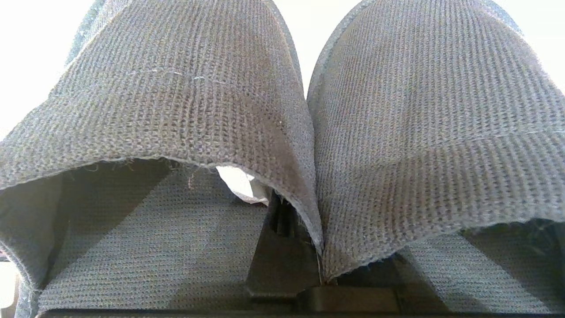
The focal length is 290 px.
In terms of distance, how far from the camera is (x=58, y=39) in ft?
1.539
